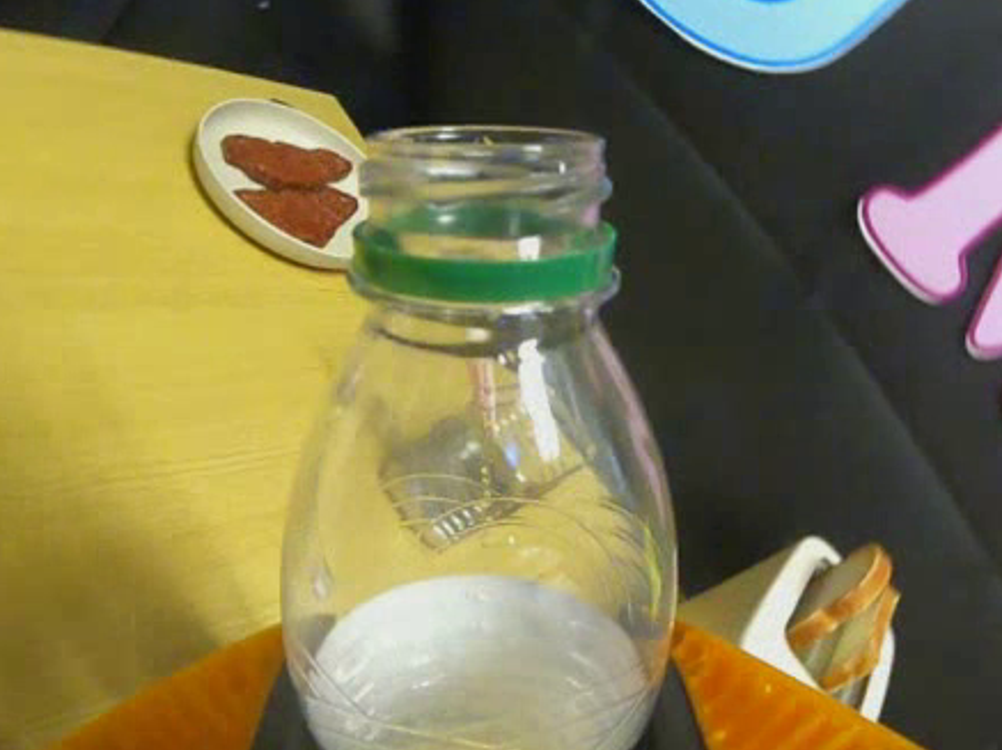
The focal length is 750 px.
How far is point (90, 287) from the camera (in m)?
0.435
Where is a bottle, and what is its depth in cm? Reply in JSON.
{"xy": [480, 547], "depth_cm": 8.9}
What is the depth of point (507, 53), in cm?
72.3
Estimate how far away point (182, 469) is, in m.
0.390
